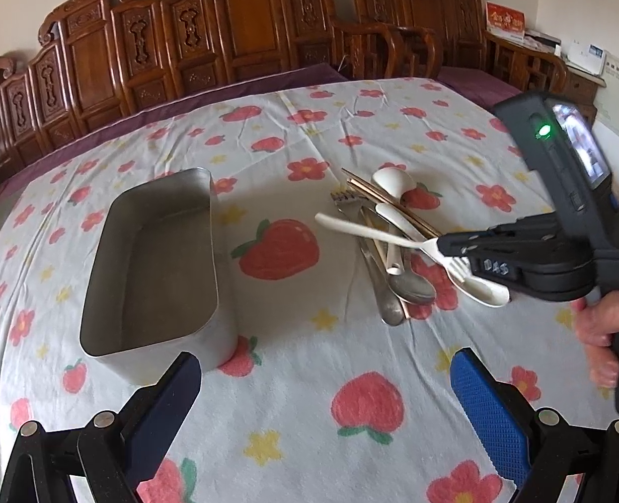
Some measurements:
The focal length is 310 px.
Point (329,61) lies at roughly 1128 mm from the camera.
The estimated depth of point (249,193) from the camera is 360 mm.
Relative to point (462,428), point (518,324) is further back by 47 mm.
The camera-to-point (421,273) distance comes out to 261 mm.
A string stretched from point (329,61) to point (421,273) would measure 1195 mm.
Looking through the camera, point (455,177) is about 357 mm away.
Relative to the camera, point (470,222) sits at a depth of 301 mm.
